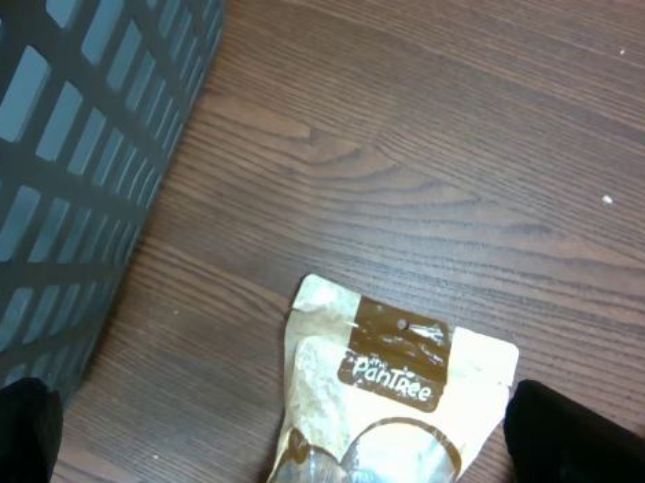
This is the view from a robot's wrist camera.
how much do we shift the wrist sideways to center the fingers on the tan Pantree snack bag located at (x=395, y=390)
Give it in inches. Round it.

That's 3 inches to the right.

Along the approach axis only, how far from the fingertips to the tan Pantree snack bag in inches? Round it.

Around 6 inches forward.

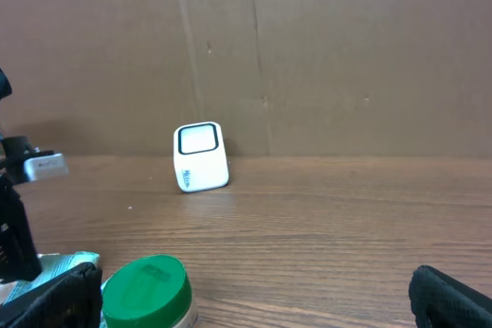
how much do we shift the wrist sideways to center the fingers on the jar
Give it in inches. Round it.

That's 3 inches to the left.

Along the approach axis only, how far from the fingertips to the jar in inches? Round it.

Around 3 inches forward.

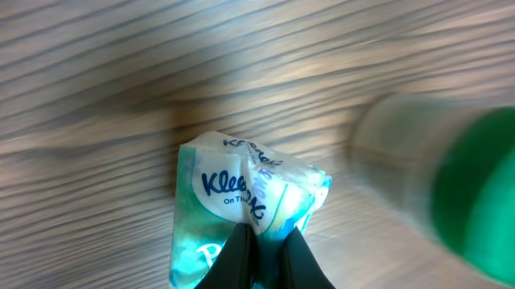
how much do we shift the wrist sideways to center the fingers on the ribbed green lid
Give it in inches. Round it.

That's 3 inches to the right.

